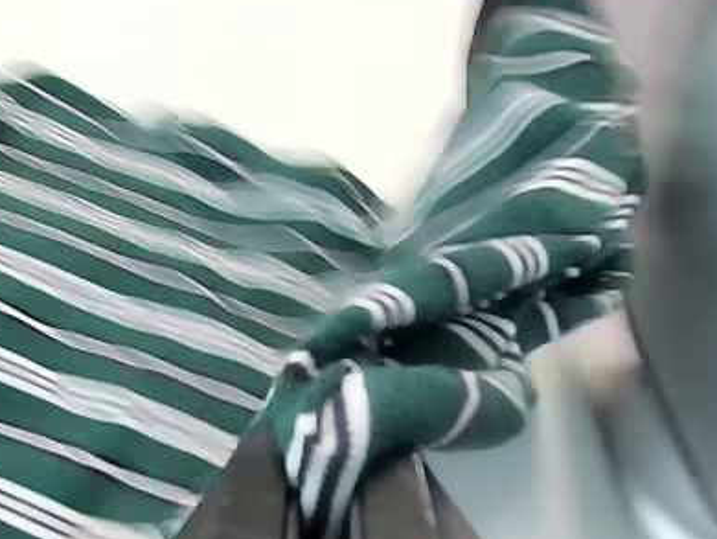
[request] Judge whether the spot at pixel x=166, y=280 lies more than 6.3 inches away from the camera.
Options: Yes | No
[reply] Yes
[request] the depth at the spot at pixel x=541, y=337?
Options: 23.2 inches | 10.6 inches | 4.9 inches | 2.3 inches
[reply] 4.9 inches
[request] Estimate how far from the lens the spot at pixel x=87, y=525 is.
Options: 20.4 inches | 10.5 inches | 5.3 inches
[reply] 5.3 inches
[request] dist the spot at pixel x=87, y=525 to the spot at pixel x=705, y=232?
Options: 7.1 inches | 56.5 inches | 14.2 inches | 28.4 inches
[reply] 7.1 inches
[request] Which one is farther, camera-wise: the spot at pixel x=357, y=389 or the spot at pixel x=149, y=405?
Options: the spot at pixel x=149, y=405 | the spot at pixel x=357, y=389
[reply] the spot at pixel x=149, y=405
